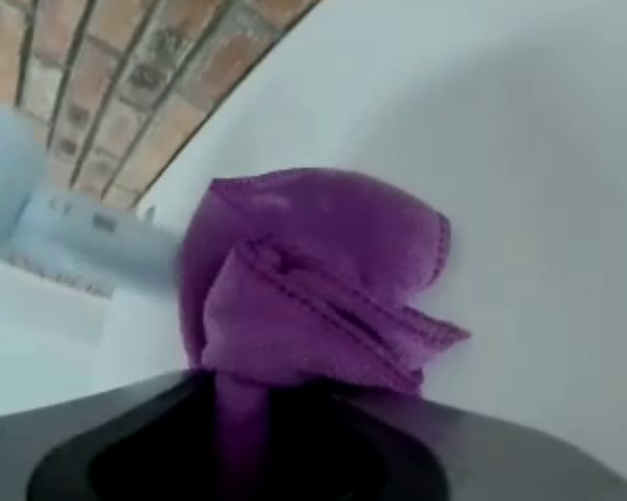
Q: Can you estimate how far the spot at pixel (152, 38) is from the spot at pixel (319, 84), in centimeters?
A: 19.7
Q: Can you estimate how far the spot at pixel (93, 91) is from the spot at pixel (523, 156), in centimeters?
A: 42.4
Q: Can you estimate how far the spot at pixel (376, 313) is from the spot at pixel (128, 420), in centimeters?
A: 7.4
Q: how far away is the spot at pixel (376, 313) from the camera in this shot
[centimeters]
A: 9.9
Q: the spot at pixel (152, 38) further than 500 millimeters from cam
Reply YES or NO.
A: NO
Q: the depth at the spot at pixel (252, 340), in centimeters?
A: 9.6
